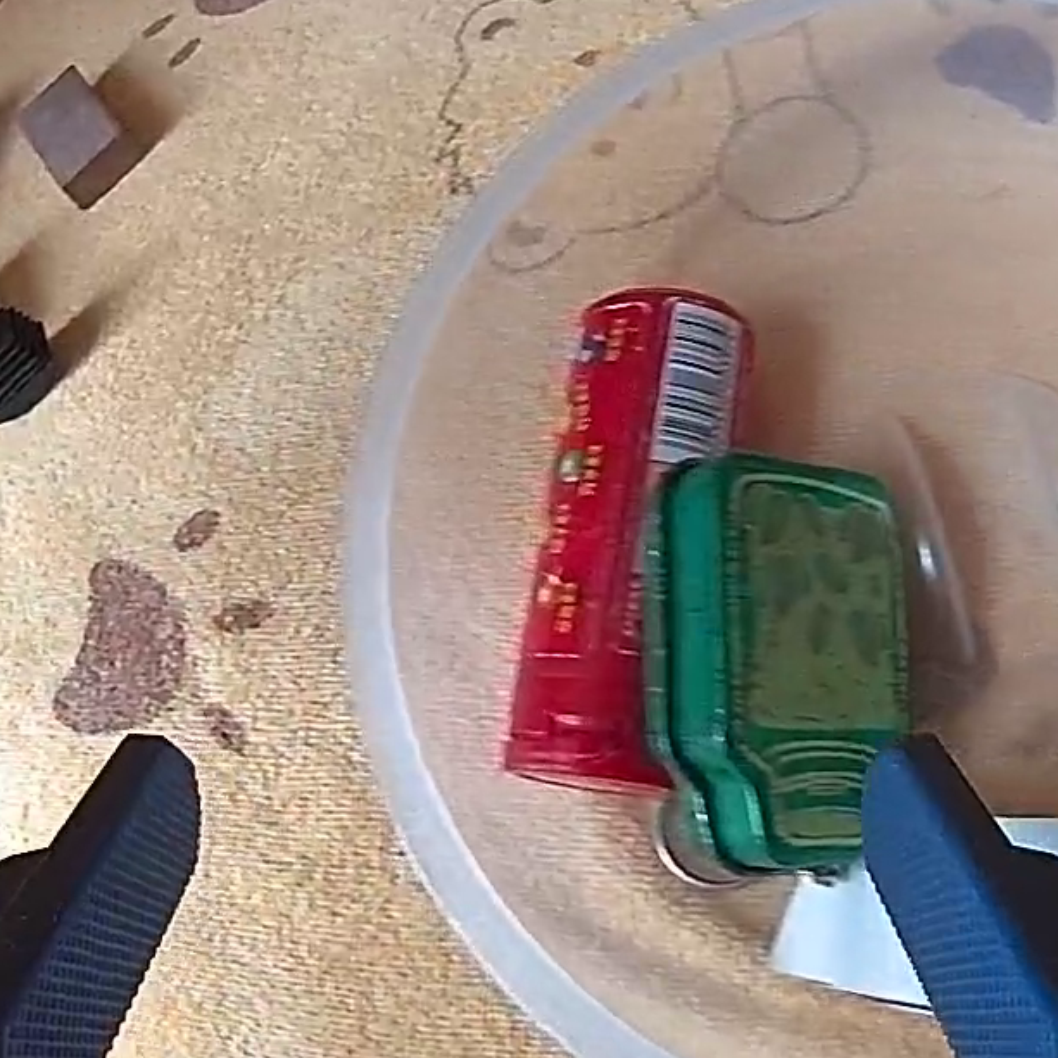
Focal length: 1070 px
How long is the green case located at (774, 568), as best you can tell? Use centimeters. 6.3
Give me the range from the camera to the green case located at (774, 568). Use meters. 0.158
